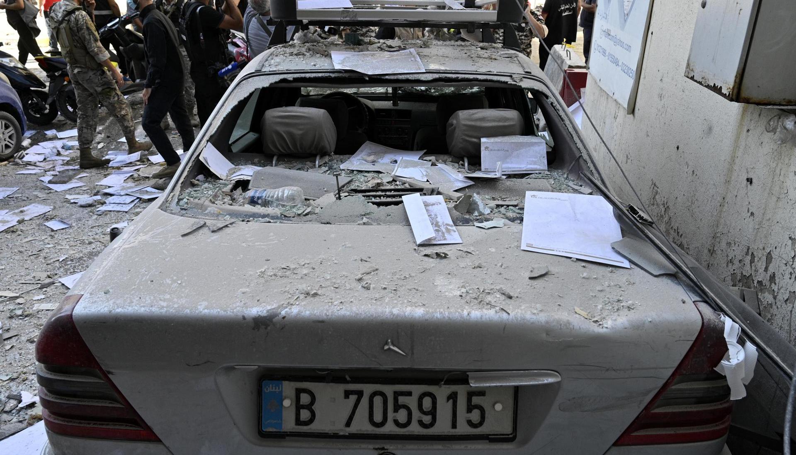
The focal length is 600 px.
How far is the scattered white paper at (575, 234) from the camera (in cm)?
190.7
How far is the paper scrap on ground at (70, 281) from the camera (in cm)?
395.1
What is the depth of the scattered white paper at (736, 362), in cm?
142.0
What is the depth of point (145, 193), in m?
5.71
